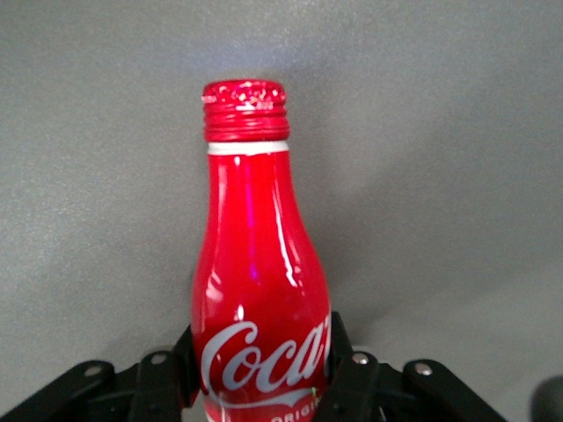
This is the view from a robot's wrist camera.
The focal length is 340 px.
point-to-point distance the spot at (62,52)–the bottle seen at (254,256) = 10.4 centimetres
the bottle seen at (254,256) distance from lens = 9.8 centimetres
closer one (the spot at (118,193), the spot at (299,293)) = the spot at (299,293)
